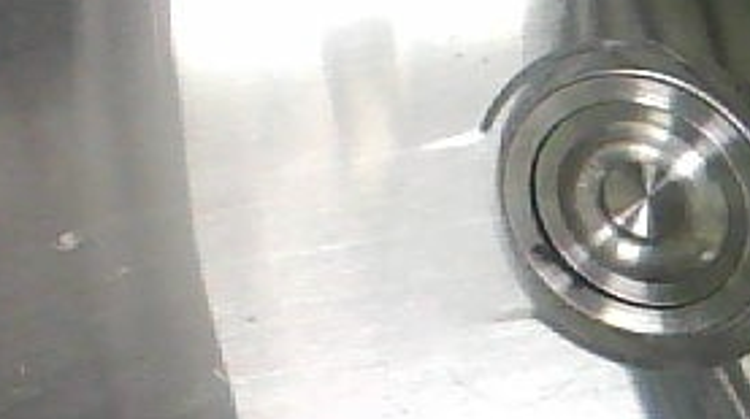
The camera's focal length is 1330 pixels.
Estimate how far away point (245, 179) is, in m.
0.489
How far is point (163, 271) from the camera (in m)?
0.472
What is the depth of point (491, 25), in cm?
52.7
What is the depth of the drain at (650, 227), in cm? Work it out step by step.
Actual size ~ 13.1 cm
Edge pixels: (601, 44), (686, 360)
Apparent size = sqrt((686 - 601)**2 + (360 - 44)**2) = 327 px
Distance = focal length * actual size / apparent size = 1330 * 13.1 / 327 = 53.3 cm
